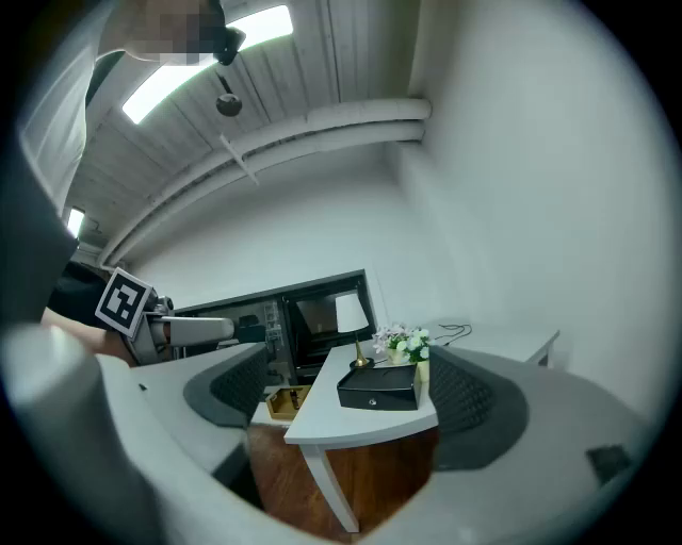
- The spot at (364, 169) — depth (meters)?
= 1.609
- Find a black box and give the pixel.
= (378, 386)
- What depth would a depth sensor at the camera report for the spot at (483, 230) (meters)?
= 0.855
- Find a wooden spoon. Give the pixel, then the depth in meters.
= Not in view
